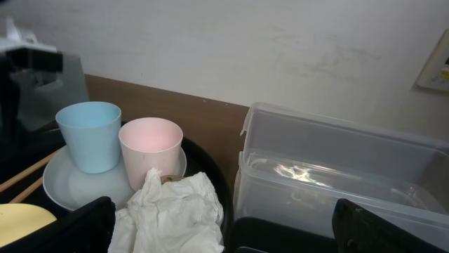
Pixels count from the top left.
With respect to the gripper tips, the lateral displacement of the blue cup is 20.2 cm to the left.
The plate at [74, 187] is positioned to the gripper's left.
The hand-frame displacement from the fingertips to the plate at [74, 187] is 20.0 cm to the left, 12.9 cm down and 16.8 cm forward.
